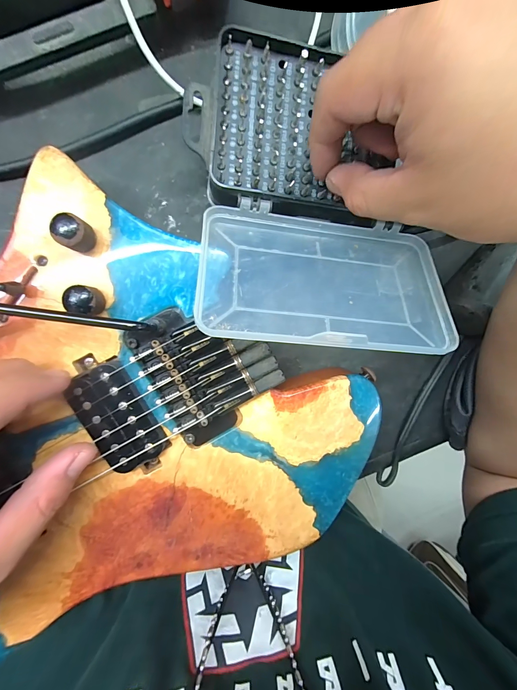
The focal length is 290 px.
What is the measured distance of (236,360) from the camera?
0.600 ft

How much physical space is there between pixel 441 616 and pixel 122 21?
411 millimetres

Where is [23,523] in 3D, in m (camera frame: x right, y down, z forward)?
(-0.115, 0.088, 0.142)

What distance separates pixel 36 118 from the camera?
20.1 centimetres

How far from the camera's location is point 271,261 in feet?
0.61

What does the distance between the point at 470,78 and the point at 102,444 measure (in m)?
0.24

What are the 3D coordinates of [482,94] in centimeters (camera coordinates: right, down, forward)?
(7.3, -8.2, 9.5)

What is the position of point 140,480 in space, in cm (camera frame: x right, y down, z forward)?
(-7.8, 8.9, 19.2)

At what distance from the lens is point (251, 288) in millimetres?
175

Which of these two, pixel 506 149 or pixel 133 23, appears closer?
pixel 506 149

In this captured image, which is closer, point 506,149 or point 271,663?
point 506,149

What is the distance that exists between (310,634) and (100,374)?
0.20 m

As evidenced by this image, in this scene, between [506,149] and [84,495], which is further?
[84,495]

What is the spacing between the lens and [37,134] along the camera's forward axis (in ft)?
0.67

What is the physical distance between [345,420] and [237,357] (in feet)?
0.30

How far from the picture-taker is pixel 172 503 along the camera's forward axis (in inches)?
7.70

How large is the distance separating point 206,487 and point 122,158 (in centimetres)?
24.3

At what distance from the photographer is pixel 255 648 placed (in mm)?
180

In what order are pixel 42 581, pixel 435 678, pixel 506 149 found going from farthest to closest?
1. pixel 42 581
2. pixel 435 678
3. pixel 506 149

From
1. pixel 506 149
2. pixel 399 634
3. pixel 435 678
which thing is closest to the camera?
pixel 506 149

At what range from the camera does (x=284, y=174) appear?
18.8cm

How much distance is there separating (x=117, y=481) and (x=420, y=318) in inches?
8.86

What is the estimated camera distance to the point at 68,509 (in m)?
0.19
